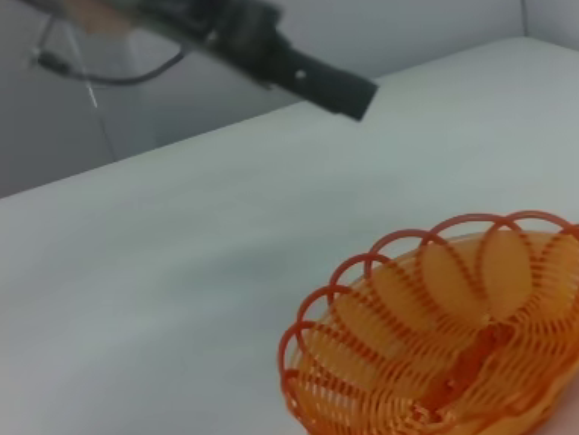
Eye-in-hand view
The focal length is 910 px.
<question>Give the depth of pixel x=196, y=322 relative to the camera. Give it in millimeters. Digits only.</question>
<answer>542</answer>
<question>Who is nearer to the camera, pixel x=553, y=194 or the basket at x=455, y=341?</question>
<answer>basket at x=455, y=341</answer>
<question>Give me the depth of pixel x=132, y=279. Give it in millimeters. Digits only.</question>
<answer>614</answer>
